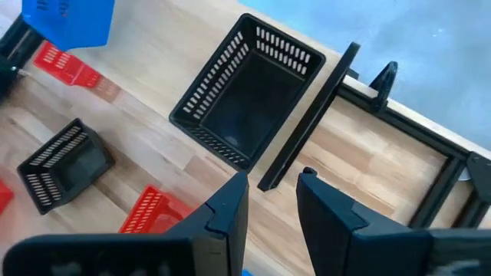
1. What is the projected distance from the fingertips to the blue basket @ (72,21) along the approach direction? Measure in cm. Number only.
25.4
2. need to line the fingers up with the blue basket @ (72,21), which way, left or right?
left
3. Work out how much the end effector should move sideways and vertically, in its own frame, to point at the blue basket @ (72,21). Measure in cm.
left 24.0 and up 8.6
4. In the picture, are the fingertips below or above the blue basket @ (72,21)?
below
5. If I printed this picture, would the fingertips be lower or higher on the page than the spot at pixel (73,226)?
higher
